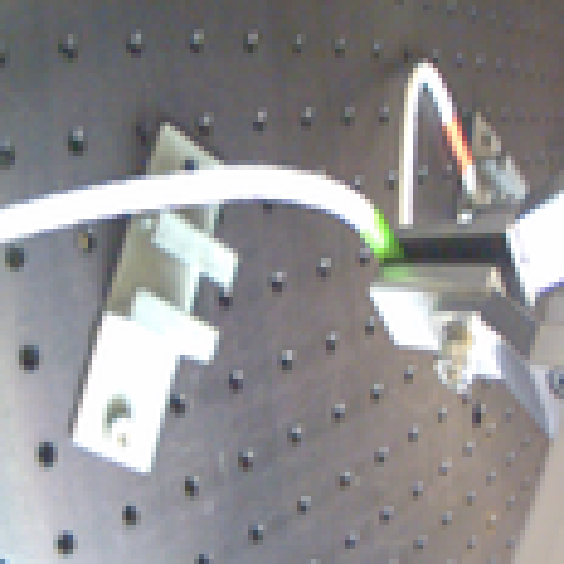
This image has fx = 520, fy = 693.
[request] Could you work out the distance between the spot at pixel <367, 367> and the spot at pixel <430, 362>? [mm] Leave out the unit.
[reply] 48
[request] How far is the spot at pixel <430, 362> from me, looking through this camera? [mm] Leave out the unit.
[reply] 266
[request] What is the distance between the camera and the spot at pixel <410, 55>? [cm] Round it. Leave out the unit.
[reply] 26
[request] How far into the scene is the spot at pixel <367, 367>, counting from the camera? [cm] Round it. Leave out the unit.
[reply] 24
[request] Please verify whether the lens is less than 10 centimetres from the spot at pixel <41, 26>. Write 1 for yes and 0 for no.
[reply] 0
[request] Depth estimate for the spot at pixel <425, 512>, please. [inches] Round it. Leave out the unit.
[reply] 10
